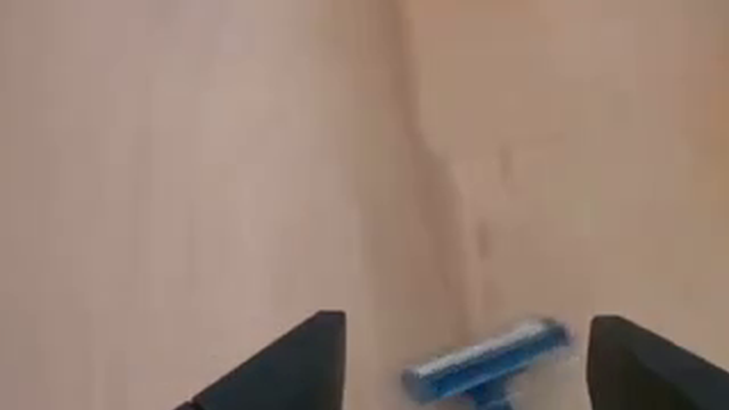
Q: What's the range from the camera to the dark blue plastic razor near <506, 406> (millimetres)? Just the number.
A: 170
Q: Give me the depth of the surface at <167, 10>. Answer in millimetres. Just the number.
A: 225
Q: Estimate the distance from the camera to the surface at <723, 76>. Answer in millimetres. Just the number.
A: 214
Q: Between the surface at <418, 80> and the surface at <598, 379>, which is at greater depth?
A: surface at <418, 80>
Q: Camera-to-surface at <424, 351> range (millimetres)? Just the number.
A: 179
Q: Distance of the dark blue plastic razor near <506, 406> relative to the surface at <723, 76> (millimetres)? Just the number.
A: 121
Q: What depth would a depth sensor at the camera report for the surface at <420, 162> (millimetres)? Just the number.
A: 202
Q: Does the surface at <456, 94> fall at a range of less than 300 millimetres from the camera? True or false?
A: true
